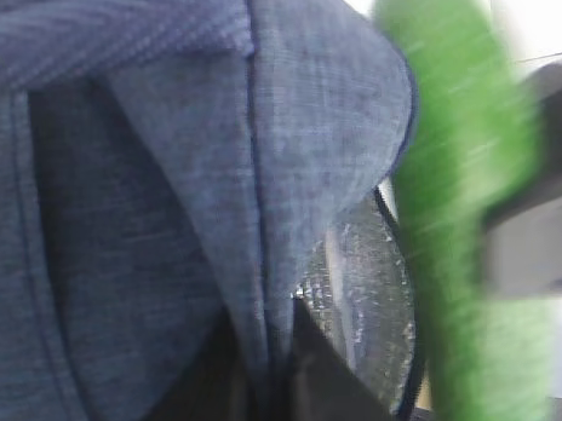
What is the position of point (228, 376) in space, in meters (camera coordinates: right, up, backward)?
(-0.008, -0.024, -0.087)

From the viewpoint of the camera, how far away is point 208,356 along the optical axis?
9.3cm

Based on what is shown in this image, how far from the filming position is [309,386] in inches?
3.38

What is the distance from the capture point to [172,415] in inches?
3.05

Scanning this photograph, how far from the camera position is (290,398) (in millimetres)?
86

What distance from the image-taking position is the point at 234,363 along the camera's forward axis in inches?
3.58

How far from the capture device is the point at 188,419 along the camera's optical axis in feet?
0.251

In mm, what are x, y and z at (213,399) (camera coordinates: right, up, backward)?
(-9, -25, -81)

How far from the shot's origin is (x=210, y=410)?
0.079 meters

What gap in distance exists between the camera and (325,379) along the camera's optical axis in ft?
0.288

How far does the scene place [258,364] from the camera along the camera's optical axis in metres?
0.096
